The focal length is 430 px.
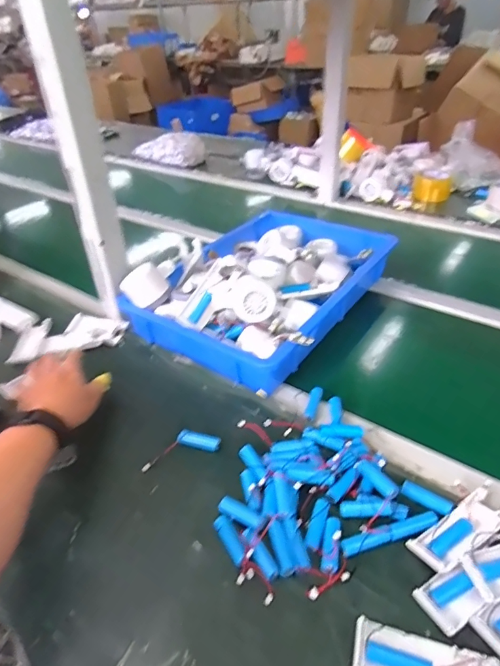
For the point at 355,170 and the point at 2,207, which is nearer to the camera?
the point at 355,170

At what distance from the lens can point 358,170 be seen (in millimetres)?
1142

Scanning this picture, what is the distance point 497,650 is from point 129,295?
0.568m

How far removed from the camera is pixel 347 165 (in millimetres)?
1170

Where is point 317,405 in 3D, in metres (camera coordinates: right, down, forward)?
(0.087, 0.094, 0.557)

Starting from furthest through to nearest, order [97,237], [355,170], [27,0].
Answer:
[355,170] > [97,237] > [27,0]

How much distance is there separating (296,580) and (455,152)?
112.8cm

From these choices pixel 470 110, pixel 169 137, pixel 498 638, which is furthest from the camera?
pixel 470 110

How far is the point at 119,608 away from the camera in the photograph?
0.385 meters

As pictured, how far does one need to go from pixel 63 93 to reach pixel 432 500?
24.02 inches

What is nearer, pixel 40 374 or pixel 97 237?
pixel 40 374

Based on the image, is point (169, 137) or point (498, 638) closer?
point (498, 638)

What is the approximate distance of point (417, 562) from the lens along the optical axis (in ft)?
1.326

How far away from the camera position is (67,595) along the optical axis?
0.395 meters

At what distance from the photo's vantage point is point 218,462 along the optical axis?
0.496m

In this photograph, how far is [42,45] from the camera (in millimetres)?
478

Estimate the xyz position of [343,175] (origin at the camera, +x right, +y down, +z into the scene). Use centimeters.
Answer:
(24.8, -42.0, 115.0)

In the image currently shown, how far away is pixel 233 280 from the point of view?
24.27 inches

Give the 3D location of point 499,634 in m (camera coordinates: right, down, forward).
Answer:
(0.202, 0.244, 0.351)

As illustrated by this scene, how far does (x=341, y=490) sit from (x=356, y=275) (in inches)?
13.71

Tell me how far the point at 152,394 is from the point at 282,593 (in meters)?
0.308

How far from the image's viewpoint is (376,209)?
42.57 inches

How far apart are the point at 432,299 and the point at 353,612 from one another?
0.554 meters
